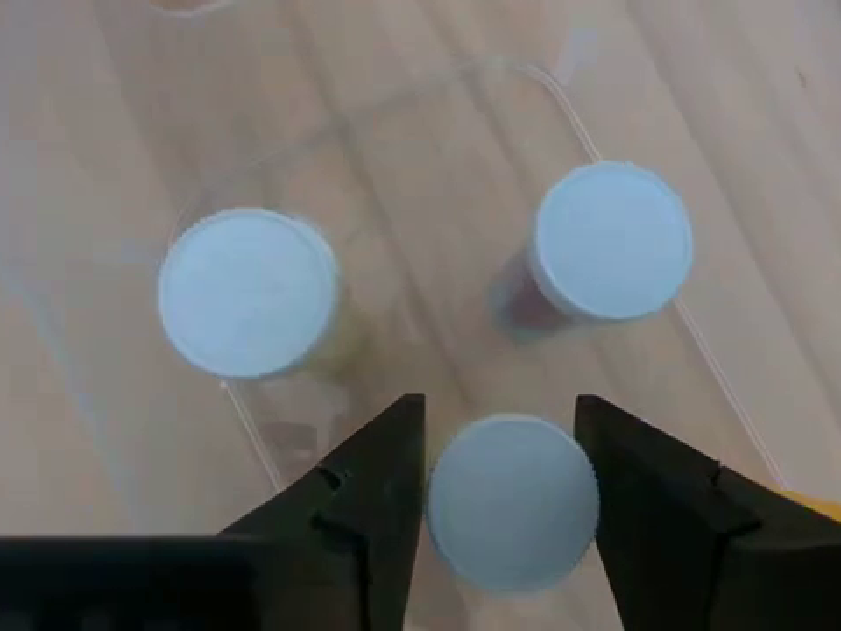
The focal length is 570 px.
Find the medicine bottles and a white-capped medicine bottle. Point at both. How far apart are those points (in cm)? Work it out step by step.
Medicine bottles: at (614, 239), depth ≈ 9.1 cm
White-capped medicine bottle: at (512, 500), depth ≈ 8.4 cm
Difference in the image plane ≈ 4.3 cm
Depth difference = 9.1 - 8.4 = 0.7 cm
Straight-line distance = √(difference in the image plane² + depth difference²) = √(4.3² + 0.7²) = 4.4 cm
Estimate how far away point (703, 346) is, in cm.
16.1
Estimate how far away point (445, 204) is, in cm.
16.0
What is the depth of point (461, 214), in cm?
16.0
